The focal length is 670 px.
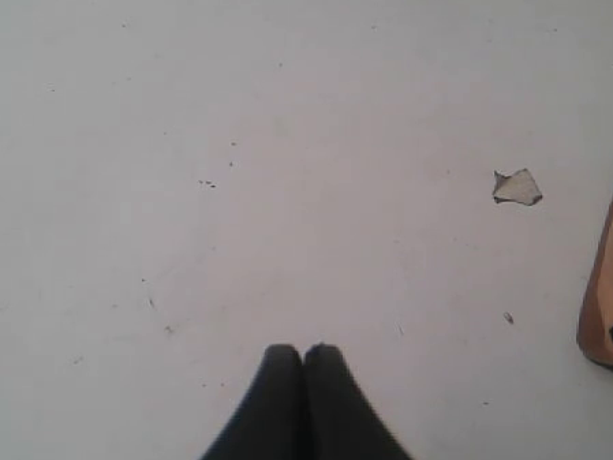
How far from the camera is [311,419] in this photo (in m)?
0.09

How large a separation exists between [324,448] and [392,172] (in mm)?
215

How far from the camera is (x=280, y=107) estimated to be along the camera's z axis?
0.32 m

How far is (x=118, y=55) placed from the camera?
0.36m

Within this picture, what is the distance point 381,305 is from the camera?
24.5cm

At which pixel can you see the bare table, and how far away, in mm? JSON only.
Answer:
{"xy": [133, 123], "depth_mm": 324}

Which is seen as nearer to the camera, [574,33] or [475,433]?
[475,433]

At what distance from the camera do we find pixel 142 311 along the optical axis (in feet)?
0.82

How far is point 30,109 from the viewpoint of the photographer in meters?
0.34

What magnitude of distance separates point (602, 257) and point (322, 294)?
0.10 meters

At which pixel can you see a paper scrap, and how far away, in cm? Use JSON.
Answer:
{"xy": [516, 186], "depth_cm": 27.9}

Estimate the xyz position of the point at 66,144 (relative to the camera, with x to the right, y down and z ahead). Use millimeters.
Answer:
(-114, -41, 317)

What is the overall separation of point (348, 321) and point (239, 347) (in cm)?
4.0

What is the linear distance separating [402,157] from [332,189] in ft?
0.12

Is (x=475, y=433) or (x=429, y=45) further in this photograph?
(x=429, y=45)

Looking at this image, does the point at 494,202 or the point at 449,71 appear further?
the point at 449,71

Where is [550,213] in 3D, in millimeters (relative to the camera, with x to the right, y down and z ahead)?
(96, -7, 269)

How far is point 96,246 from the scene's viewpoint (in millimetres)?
273

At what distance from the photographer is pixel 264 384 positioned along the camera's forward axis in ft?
0.33
